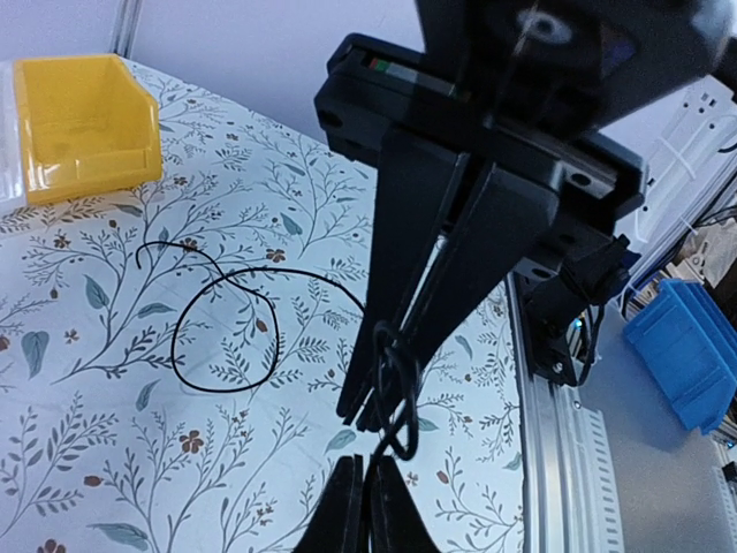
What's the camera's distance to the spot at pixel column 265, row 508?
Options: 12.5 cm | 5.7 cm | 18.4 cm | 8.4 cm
18.4 cm

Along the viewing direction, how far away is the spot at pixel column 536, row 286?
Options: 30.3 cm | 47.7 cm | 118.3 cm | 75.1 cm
47.7 cm

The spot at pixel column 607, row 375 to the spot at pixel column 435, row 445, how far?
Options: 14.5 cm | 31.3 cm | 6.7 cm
31.3 cm

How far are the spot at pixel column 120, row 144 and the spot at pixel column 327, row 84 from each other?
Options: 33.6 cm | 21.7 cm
33.6 cm

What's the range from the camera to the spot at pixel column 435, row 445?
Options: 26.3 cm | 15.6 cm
26.3 cm

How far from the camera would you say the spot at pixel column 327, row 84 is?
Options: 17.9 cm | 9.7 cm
9.7 cm

